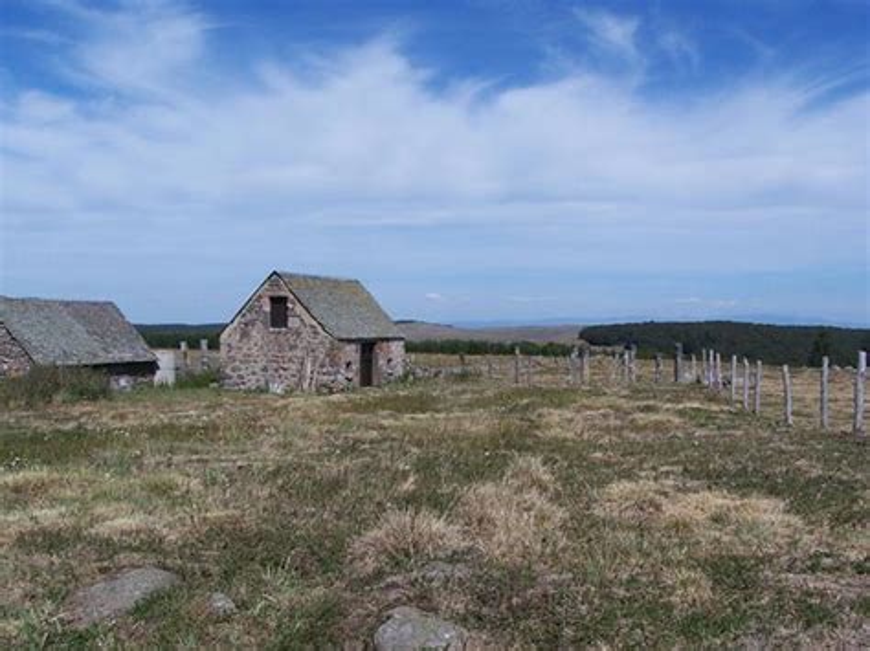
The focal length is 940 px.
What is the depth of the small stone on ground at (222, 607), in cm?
722.7
